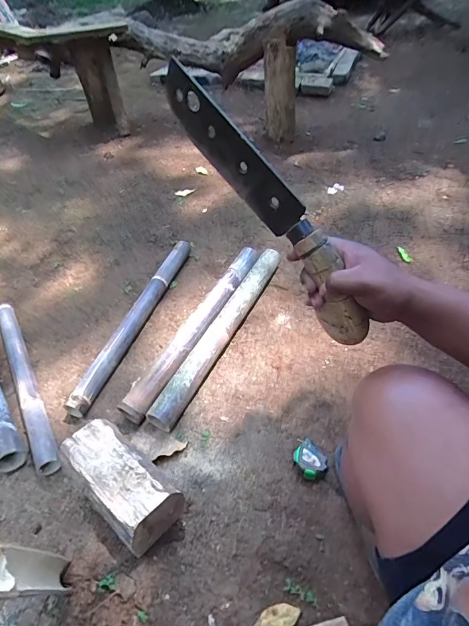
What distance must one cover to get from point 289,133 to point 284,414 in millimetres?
1705

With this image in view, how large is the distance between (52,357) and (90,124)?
1.787 m

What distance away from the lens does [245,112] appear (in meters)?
2.316

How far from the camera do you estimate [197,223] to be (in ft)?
5.258

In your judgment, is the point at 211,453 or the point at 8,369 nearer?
the point at 211,453

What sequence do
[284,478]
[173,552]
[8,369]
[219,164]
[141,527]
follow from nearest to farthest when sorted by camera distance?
1. [219,164]
2. [141,527]
3. [173,552]
4. [284,478]
5. [8,369]

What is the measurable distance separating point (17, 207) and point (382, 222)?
5.285 feet

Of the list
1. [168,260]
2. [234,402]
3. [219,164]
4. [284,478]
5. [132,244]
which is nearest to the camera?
[219,164]

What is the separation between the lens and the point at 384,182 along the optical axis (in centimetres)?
171.1

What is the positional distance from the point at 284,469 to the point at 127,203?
1339 millimetres

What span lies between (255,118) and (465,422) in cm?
227.9

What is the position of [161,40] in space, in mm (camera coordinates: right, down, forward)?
(-398, -1480, 2068)

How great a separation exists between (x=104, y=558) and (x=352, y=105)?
8.834 feet

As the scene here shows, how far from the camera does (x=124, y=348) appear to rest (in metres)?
1.119

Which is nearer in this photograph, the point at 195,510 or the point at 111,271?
the point at 195,510

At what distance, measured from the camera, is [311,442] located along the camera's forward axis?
87.6 cm

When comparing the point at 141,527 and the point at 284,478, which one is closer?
the point at 141,527

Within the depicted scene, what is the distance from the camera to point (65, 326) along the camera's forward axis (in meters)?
1.246

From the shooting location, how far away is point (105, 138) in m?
2.292

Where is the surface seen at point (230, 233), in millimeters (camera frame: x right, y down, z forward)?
(-17, -323, 1541)

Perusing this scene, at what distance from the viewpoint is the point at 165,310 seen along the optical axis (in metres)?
1.268

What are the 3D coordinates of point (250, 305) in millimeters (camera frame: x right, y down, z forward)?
(49, -24, 1188)

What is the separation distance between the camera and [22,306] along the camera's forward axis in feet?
4.441
